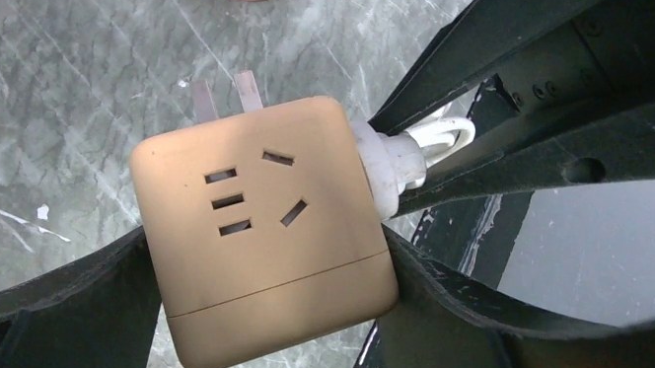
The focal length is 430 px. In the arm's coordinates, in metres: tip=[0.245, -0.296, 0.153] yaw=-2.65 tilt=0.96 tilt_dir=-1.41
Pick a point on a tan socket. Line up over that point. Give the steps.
Tan socket: pixel (261, 220)
Going straight down, the gripper lands at: (268, 228)
Offset right in the image ≈ -0.020 m
Offset up in the image ≈ 0.006 m
Image right, in the arm's axes = (cos(yaw), sin(yaw)) = (cos(-2.65), sin(-2.65)) = (-0.882, -0.472)
Image up, in the arm's axes = (-sin(yaw), cos(yaw)) = (0.472, -0.882)
Move = offset right × image right + offset up × image up = -0.020 × (-0.882, -0.472) + 0.006 × (0.472, -0.882) = (0.020, 0.004) m
New position = tip + move = (0.245, -0.296) + (0.020, 0.004) = (0.265, -0.292) m
Length of the move = √(0.020² + 0.004²) = 0.02040 m
Lined up to begin with (within 0.02 m)? 0.02040 ≥ 0.02, so no
